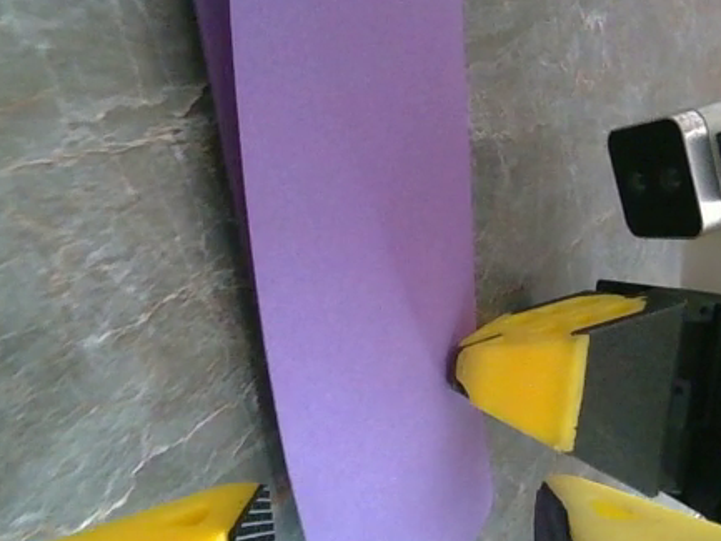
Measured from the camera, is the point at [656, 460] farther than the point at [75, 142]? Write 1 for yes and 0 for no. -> 1
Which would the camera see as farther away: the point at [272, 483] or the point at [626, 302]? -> The point at [626, 302]
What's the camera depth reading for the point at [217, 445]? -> ~136 millimeters
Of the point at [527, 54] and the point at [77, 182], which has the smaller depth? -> The point at [77, 182]
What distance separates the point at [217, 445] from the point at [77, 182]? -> ~60 millimeters
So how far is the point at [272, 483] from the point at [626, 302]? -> ~125 millimeters
